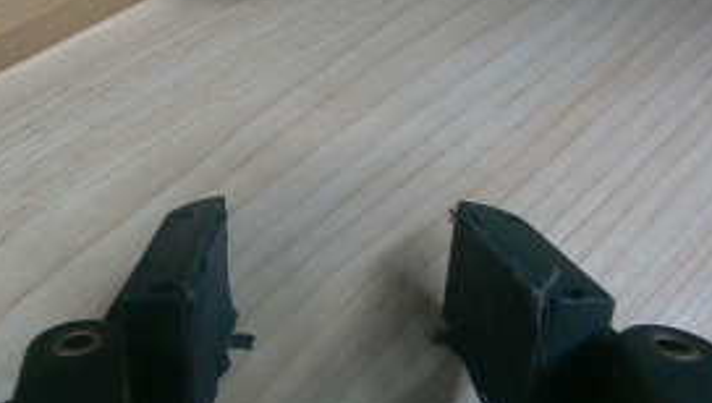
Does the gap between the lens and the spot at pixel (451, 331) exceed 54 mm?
Yes.
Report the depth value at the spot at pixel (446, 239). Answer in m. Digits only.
0.121
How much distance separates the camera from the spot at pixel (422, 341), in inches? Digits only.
4.2
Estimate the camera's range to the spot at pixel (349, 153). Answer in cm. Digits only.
13.0
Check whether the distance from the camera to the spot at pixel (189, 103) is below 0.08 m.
No.
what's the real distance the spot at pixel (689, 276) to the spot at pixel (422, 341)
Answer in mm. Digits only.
58
